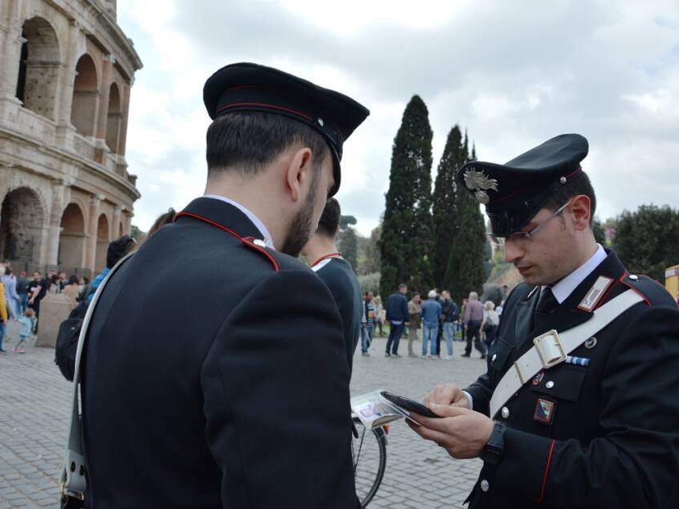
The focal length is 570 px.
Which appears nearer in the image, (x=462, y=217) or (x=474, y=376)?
(x=474, y=376)

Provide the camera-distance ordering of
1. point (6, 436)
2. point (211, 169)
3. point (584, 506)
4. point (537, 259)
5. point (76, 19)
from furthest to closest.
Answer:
point (76, 19)
point (6, 436)
point (537, 259)
point (584, 506)
point (211, 169)

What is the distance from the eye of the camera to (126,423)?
1123 mm

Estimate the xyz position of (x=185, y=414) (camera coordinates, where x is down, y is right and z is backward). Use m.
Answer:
(0.30, -0.29, -1.07)

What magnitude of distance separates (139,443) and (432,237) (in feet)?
106

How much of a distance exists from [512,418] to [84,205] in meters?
26.8

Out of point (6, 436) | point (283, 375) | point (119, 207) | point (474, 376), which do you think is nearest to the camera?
point (283, 375)

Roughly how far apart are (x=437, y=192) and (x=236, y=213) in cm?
3966

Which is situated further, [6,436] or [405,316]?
[405,316]

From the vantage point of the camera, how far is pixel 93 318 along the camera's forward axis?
4.54 ft

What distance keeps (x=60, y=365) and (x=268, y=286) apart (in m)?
3.25

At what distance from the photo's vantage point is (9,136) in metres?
19.9

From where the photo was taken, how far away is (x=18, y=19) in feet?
66.4

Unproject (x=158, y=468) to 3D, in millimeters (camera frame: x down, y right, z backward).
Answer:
(412, -349, -1094)

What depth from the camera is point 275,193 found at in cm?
140

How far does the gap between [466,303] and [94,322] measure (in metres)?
18.1

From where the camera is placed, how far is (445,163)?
1630 inches

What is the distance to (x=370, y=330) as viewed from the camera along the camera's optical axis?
18571mm

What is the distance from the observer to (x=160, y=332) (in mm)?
1110

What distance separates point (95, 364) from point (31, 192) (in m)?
24.2

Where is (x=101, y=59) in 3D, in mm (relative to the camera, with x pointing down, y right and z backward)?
(-9457, -11501, -27209)

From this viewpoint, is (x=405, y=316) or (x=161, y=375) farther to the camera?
(x=405, y=316)

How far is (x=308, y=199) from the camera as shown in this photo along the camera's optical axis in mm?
1456
